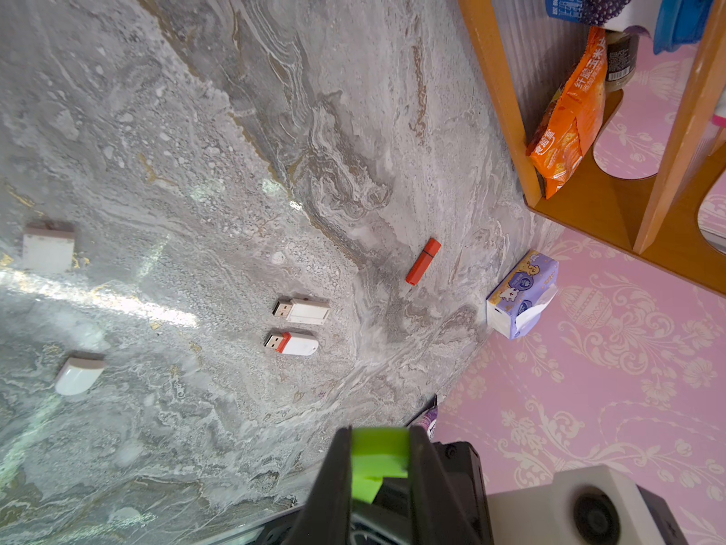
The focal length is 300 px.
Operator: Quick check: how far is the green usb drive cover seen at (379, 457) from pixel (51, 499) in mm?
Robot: 266mm
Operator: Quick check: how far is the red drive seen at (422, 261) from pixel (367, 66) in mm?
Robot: 193mm
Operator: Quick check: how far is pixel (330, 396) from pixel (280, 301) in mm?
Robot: 169mm
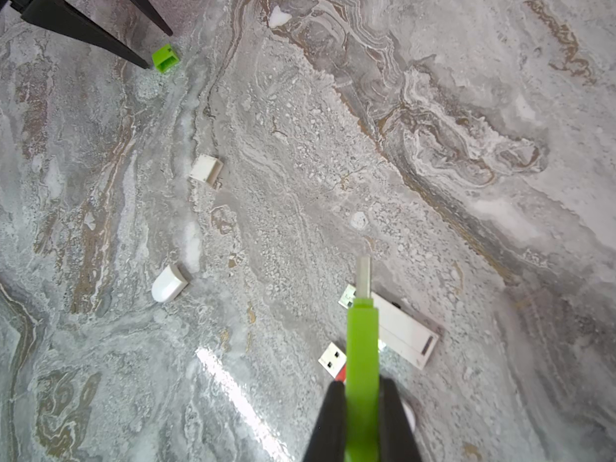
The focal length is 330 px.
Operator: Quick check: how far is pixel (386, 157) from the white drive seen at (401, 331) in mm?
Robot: 96mm
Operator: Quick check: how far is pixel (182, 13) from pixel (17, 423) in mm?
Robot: 309mm
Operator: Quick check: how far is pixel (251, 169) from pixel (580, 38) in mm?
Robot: 221mm
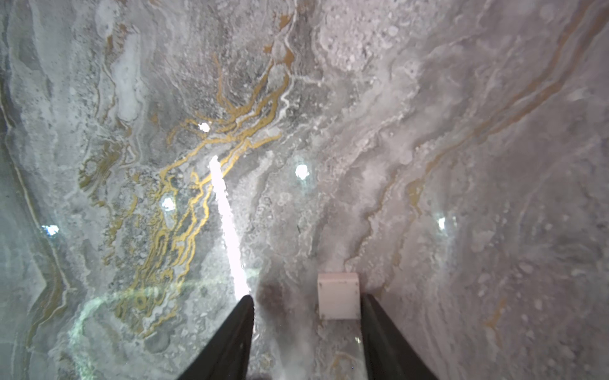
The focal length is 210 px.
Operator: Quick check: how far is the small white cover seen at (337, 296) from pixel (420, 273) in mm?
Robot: 38mm
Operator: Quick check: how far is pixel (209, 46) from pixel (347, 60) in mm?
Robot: 63mm
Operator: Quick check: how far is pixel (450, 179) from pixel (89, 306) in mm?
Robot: 188mm
